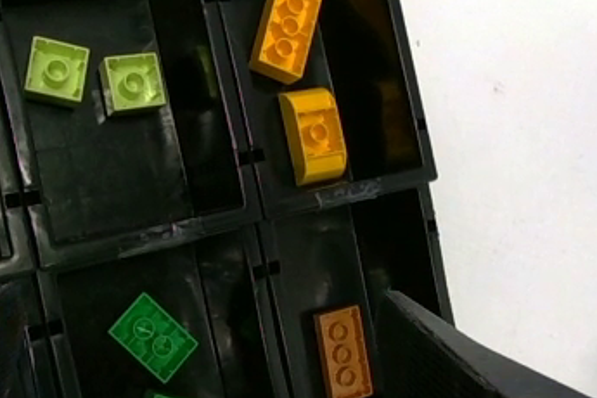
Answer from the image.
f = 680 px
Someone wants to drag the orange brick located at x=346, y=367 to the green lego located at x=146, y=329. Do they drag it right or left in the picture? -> left
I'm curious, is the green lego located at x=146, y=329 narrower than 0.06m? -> Yes.
